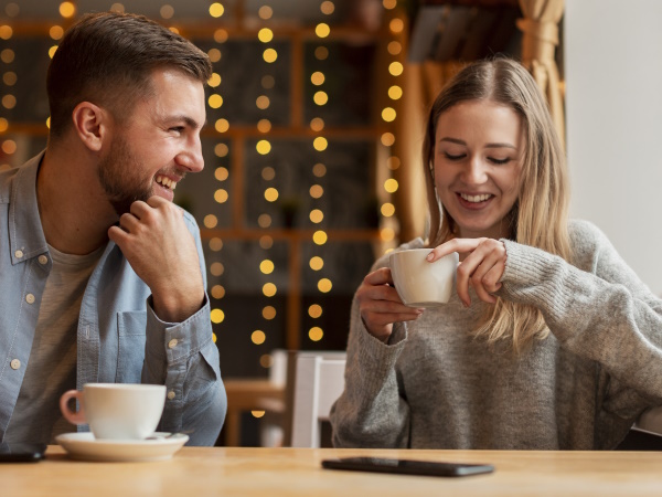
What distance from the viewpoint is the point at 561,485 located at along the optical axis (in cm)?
78

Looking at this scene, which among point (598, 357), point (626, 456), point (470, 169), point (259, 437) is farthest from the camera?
point (259, 437)

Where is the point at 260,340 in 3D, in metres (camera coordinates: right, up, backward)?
(-0.39, -0.52, -4.99)

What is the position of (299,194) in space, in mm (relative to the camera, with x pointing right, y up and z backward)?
(-178, 303, -5025)

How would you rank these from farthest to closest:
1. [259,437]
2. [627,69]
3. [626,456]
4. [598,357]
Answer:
[259,437], [627,69], [598,357], [626,456]

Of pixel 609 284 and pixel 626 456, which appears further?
pixel 609 284

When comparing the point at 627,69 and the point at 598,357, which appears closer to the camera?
the point at 598,357

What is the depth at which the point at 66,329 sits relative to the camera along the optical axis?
1.40m

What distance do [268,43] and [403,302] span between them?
164 inches

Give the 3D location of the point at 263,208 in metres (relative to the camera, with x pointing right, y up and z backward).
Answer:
(-0.38, 0.23, -5.02)

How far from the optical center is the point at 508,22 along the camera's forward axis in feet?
8.65

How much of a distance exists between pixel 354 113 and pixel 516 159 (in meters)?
3.63

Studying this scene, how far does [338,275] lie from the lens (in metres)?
5.03

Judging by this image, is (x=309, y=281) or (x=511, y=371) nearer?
(x=511, y=371)

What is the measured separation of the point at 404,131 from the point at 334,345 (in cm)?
135

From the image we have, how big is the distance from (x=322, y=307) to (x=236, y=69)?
56.7 inches

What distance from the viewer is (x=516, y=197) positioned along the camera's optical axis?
5.01 ft

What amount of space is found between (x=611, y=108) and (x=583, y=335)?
946mm

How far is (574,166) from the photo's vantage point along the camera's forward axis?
2.03 m

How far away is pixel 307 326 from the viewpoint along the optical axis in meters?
5.01

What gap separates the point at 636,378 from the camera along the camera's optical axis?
1.25 meters

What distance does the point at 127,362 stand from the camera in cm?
140

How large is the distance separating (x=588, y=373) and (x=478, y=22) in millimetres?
1528
